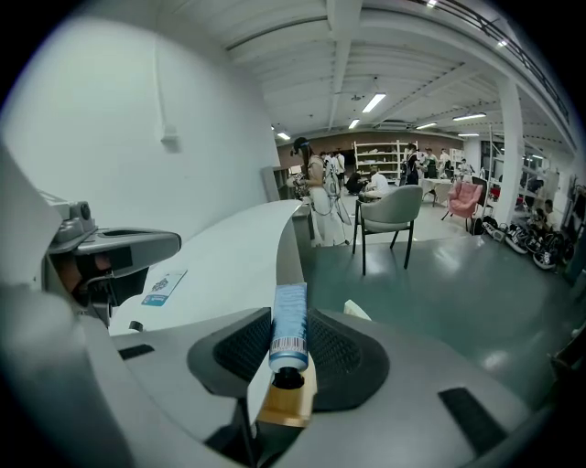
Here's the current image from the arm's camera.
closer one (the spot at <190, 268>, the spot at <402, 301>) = The spot at <190, 268>.
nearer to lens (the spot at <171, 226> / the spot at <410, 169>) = The spot at <171, 226>.
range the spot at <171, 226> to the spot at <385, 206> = 123 cm.
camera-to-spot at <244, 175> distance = 117 cm.
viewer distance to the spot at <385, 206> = 79 cm.
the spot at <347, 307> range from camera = 27 cm.
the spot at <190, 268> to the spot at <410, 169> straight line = 434 cm.
